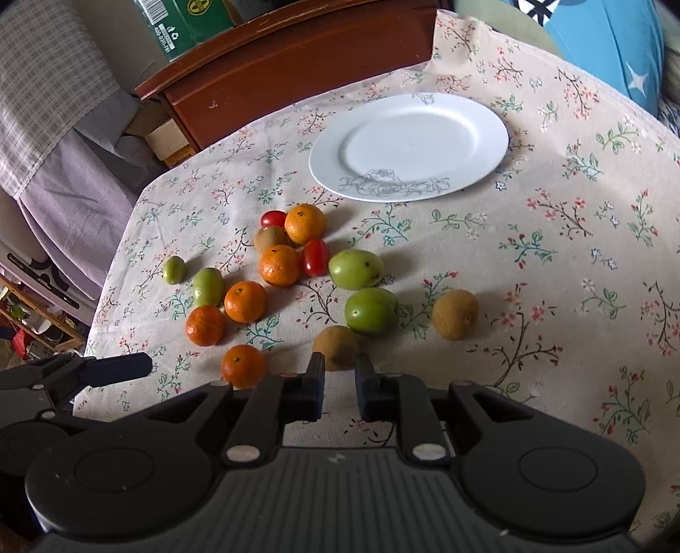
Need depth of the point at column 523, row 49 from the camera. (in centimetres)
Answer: Roughly 20.8 centimetres from the viewpoint.
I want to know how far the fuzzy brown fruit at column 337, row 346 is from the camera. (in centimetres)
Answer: Looks like 17.5 centimetres.
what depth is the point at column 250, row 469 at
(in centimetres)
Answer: I'd estimate 5.1 centimetres.
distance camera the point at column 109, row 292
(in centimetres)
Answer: Roughly 33.1 centimetres from the viewpoint.
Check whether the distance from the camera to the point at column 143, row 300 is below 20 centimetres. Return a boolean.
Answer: False
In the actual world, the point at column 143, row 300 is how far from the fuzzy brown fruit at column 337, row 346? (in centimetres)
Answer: Somewhere around 24.8 centimetres.
